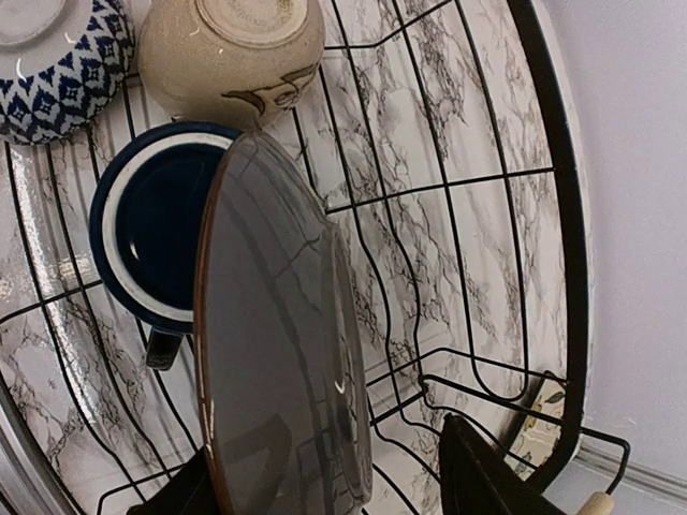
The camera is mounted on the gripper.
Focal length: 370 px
Compared with panning left, does panning the camera right carry more or less chance of the mug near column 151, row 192 blocking the middle of the view? Less
If the mug swapped spots with whatever lies at the centre of the frame, would the mug head right or left? Right
Would the beige bowl near column 232, row 63 have to move rightward in the picture to reach its centre? Yes
